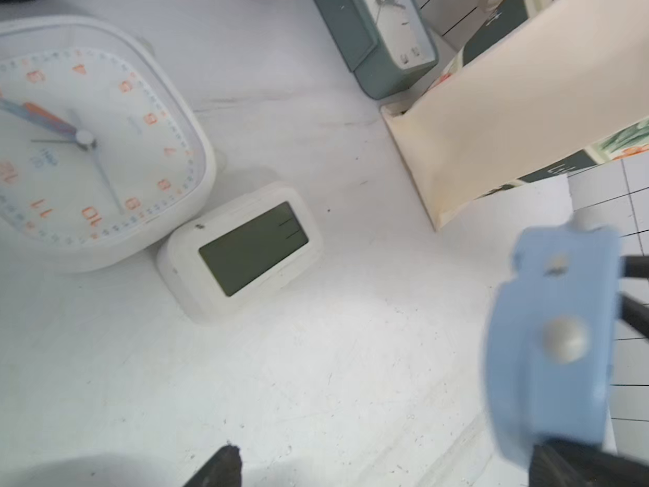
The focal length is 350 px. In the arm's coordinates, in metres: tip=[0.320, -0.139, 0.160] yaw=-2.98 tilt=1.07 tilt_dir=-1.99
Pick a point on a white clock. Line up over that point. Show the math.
White clock: pixel (52, 130)
Spot straight below the gripper: (193, 430)
Error right in the picture ≈ -0.087 m
Error up in the picture ≈ 0.113 m
Picture right, in the arm's axes = (cos(yaw), sin(yaw)) = (cos(-2.98), sin(-2.98)) = (-0.987, -0.161)
Picture up, in the arm's axes = (-sin(yaw), cos(yaw)) = (0.161, -0.987)
Move = error right · picture right + error up · picture up = -0.087 · (-0.987, -0.161) + 0.113 · (0.161, -0.987) = (0.104, -0.098) m
New position = tip + move = (0.320, -0.139) + (0.104, -0.098) = (0.424, -0.237) m
Length of the move = √(0.104² + (-0.098)²) = 0.143 m
Lined up to begin with (within 0.02 m)? 0.143 ≥ 0.02, so no
